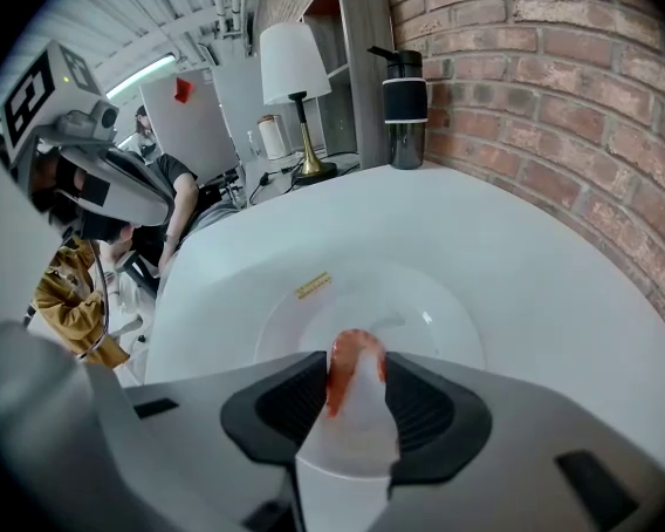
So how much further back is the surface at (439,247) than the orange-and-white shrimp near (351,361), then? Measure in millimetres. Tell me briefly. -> About 55 millimetres further away.
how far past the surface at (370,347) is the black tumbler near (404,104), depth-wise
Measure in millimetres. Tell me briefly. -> 134 millimetres more distance.
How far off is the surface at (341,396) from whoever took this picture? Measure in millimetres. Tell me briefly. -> It's roughly 103 millimetres from the lens.
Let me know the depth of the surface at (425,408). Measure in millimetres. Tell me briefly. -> That's 58 millimetres.
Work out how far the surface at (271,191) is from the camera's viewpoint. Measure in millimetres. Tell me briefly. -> The depth is 452 millimetres.
